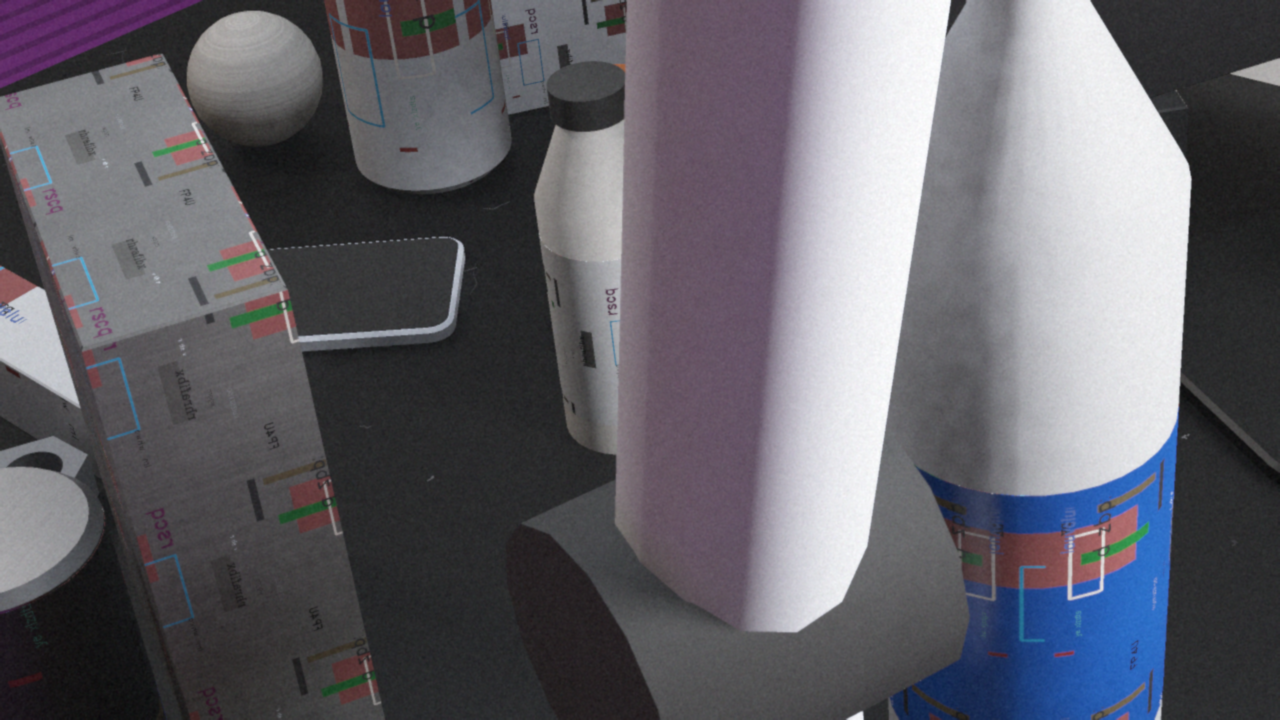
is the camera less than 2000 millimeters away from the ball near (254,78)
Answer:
Yes.
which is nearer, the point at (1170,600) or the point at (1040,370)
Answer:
The point at (1040,370).
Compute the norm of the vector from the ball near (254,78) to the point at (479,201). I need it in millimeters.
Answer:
Approximately 126 millimeters.
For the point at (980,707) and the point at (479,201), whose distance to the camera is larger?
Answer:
The point at (479,201).
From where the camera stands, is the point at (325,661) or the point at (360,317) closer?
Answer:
The point at (325,661).
